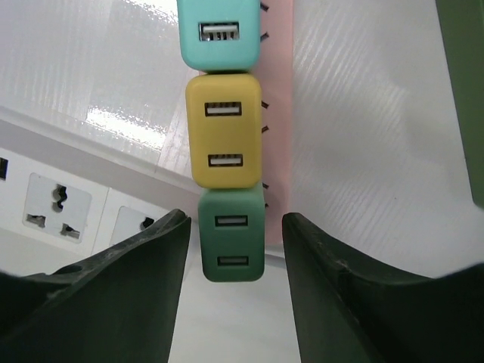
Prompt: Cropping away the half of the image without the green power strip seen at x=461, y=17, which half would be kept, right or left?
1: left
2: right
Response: 2

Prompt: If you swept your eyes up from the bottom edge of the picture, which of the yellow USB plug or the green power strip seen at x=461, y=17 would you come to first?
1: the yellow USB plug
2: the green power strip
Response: 1

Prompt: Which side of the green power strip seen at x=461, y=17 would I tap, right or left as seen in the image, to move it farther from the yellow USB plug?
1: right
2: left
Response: 2

